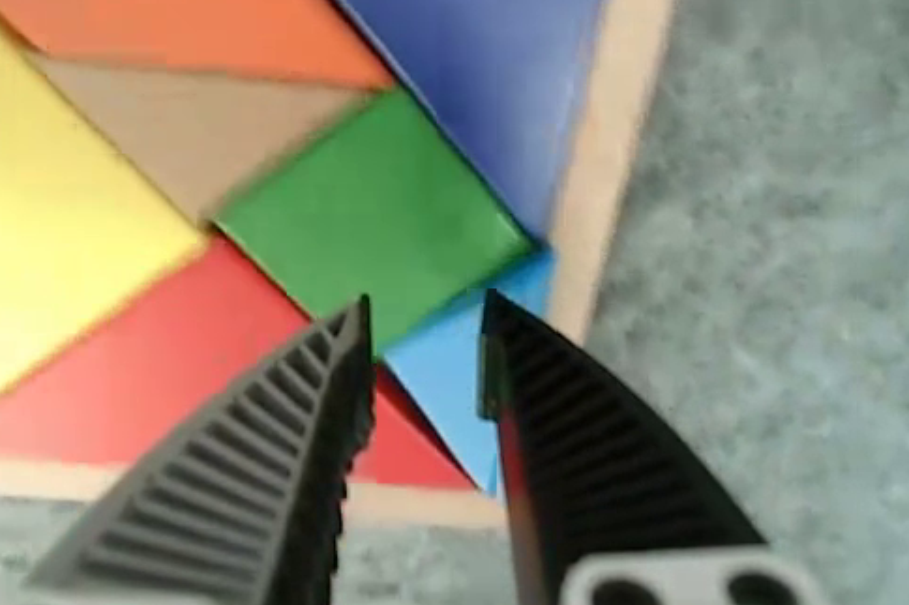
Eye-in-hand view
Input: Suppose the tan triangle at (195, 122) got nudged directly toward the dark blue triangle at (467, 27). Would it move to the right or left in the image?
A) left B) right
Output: B)
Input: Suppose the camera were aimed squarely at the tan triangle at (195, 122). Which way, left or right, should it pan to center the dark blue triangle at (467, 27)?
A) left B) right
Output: B)
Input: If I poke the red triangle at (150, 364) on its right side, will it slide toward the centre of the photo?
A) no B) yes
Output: A)
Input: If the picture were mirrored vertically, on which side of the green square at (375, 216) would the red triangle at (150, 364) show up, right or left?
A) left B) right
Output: A)
